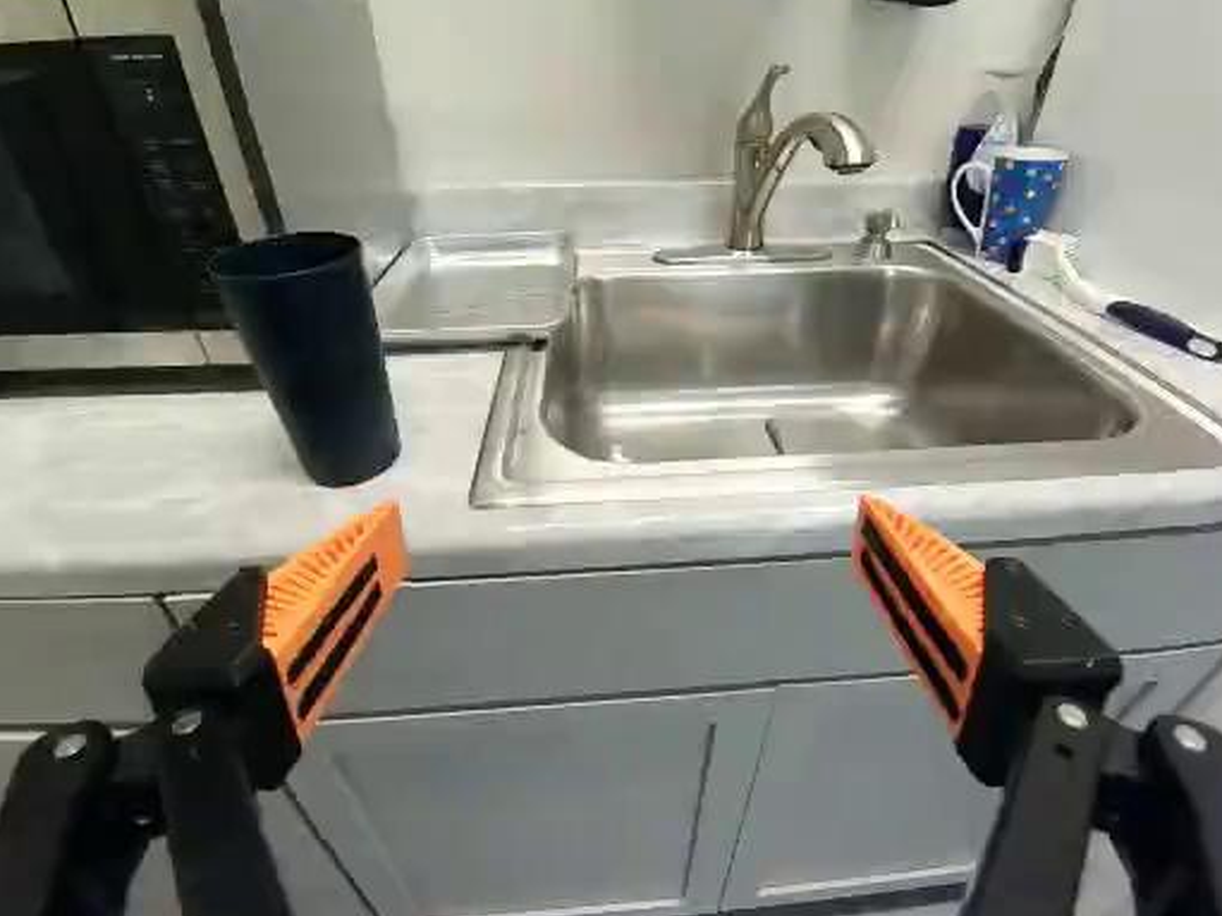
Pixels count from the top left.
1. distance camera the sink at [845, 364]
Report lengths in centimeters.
About 85.5 centimeters.
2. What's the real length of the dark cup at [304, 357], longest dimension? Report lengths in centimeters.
About 18.1 centimeters.
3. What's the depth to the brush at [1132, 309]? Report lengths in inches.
About 24.3 inches.
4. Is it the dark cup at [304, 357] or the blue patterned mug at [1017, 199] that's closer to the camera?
The dark cup.
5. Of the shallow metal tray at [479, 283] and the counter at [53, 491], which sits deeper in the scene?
The shallow metal tray.
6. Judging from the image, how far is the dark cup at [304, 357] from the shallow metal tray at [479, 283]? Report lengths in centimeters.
About 40.2 centimeters.
